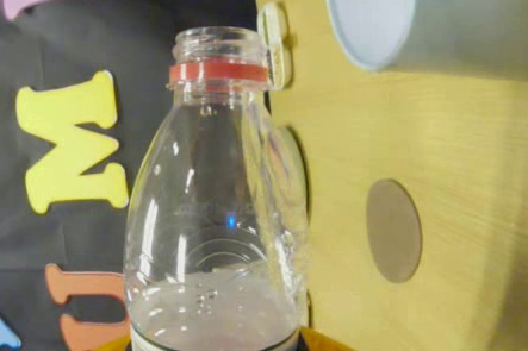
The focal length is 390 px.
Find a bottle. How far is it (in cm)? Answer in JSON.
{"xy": [216, 205], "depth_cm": 10.5}
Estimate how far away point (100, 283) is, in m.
0.990
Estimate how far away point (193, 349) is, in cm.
10.2
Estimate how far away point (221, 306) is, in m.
0.103
